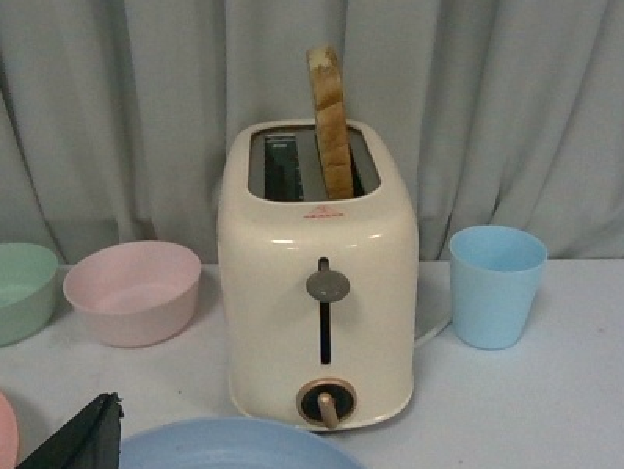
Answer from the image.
sensor-to-point [10, 292] distance: 584 mm
point [314, 355] range from camera: 388 mm
3D dist point [50, 176] to point [594, 381]: 500 mm
distance from camera to point [55, 245]: 618 mm
farther target (point [594, 381], point [50, 176]): point [50, 176]
point [405, 286] camera depth: 387 mm
distance camera to point [14, 148]: 558 mm
